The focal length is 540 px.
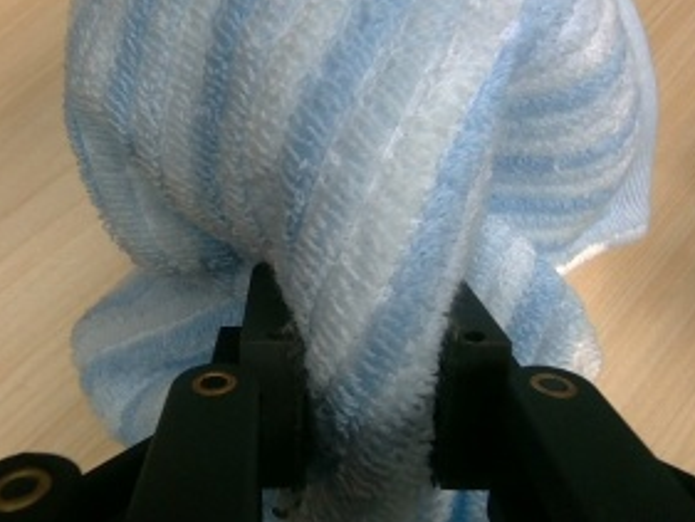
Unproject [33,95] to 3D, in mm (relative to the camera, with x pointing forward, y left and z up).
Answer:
(227, 140, 74)

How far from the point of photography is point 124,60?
86 mm

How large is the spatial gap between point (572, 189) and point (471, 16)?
2.55 inches

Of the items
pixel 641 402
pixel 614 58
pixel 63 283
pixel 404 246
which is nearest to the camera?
pixel 404 246

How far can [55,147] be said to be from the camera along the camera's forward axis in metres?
0.226

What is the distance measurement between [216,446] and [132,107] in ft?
0.194

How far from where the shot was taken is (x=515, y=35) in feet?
0.265

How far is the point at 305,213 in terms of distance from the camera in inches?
3.08

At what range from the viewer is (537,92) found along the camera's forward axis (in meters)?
0.097

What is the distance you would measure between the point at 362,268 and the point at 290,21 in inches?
1.45

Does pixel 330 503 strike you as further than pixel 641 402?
No

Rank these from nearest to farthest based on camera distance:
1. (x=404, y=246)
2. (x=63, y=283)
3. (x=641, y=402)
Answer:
1. (x=404, y=246)
2. (x=63, y=283)
3. (x=641, y=402)

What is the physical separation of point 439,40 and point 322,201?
28 mm

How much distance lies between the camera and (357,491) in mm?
83

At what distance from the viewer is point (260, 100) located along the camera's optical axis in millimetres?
78

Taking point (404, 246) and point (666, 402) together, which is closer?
point (404, 246)

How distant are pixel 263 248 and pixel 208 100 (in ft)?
0.087

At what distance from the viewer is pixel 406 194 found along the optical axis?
75 millimetres

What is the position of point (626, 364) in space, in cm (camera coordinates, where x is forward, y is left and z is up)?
(27.3, -13.6, -5.1)

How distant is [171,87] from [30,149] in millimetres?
178

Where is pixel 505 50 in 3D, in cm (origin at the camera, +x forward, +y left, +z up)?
(8.0, -2.3, 3.0)

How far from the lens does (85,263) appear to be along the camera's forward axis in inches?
8.72

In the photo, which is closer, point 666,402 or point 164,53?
point 164,53
